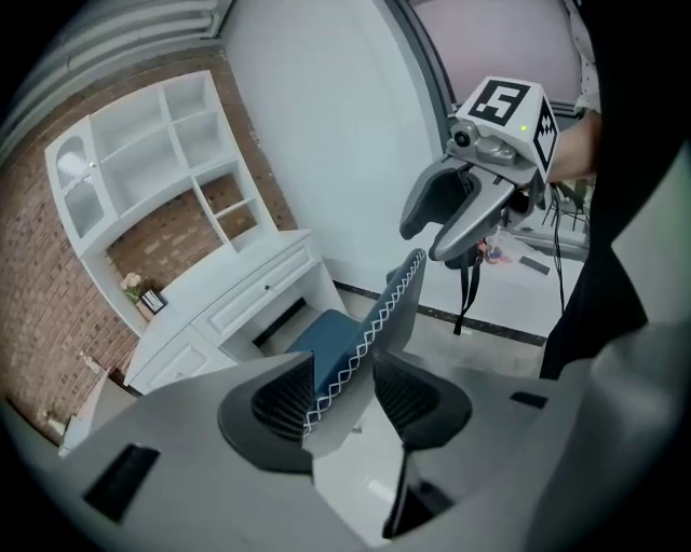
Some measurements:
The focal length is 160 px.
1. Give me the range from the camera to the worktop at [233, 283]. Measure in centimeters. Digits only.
52.6
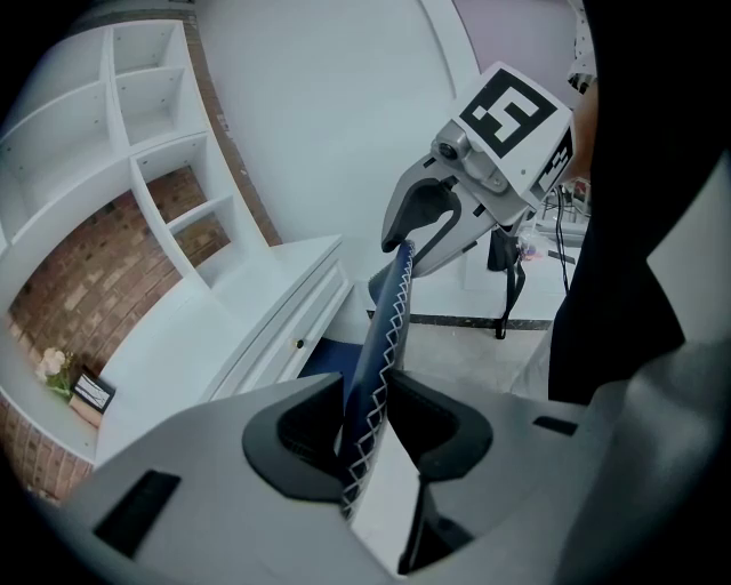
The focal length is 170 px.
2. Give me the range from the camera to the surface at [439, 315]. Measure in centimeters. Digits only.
97.0
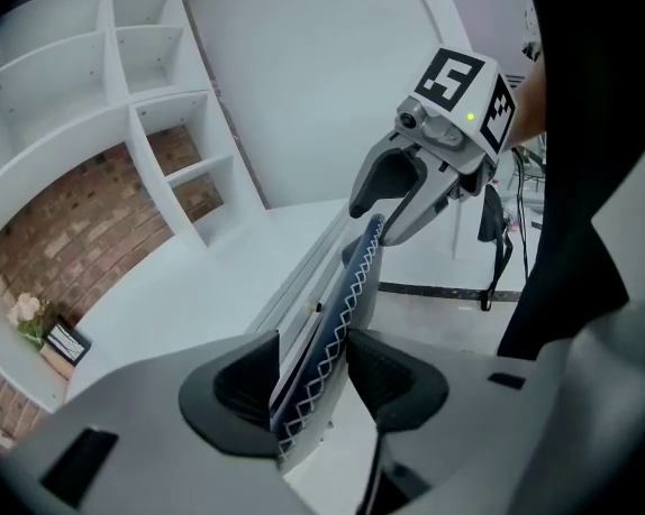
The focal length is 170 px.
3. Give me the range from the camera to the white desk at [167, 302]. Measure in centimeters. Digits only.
29.9
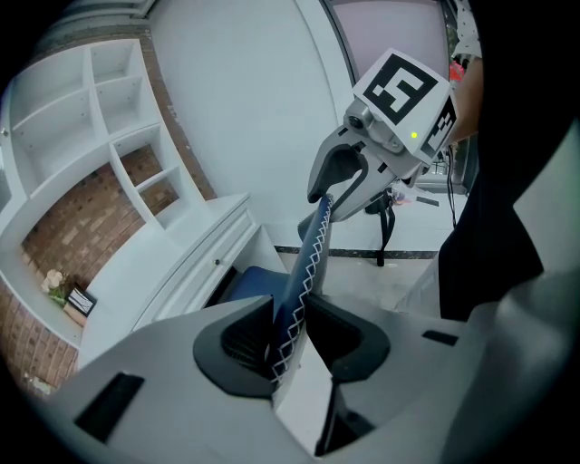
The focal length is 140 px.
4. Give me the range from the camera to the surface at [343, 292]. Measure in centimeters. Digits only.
84.0
